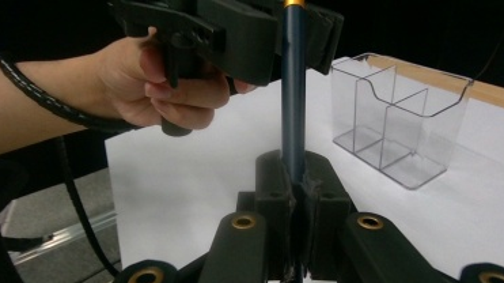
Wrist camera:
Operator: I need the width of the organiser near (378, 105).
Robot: Roughly 13.0 cm
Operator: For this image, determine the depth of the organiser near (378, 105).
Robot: Roughly 29.0 cm
